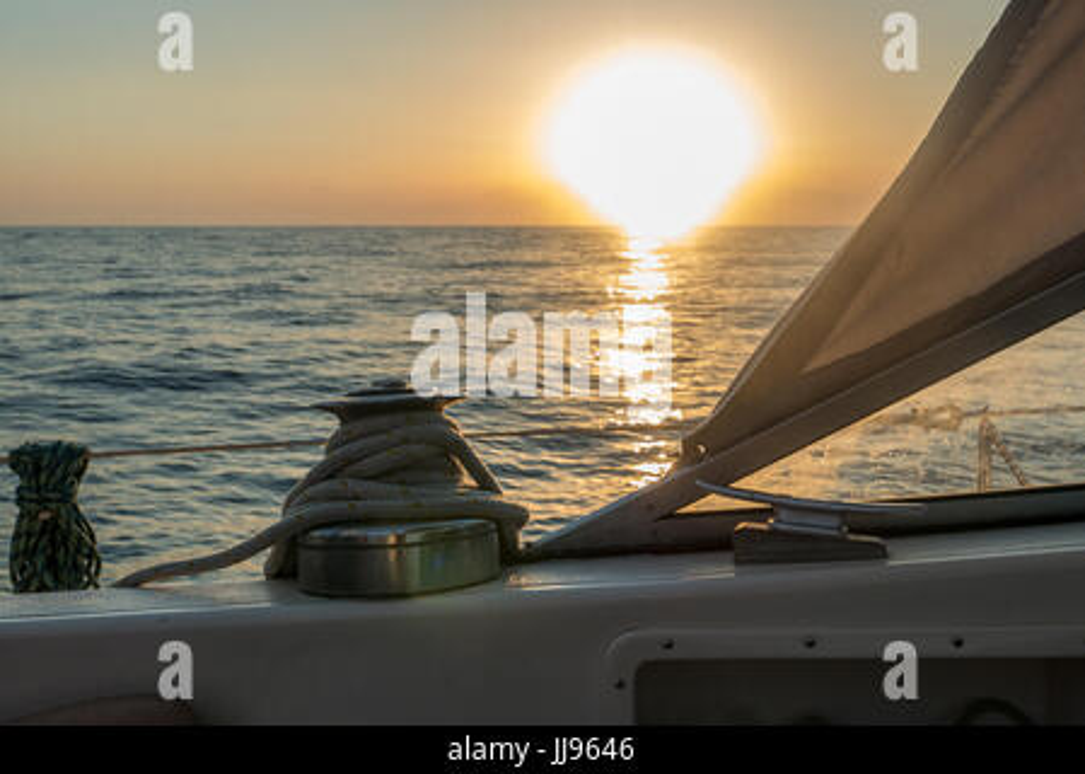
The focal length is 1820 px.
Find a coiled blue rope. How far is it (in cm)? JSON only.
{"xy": [51, 521], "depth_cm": 155.4}
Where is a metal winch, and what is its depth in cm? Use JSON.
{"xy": [390, 487], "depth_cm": 133.9}
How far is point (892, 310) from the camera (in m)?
1.321
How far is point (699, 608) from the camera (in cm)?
127.6
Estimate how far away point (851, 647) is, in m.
1.267
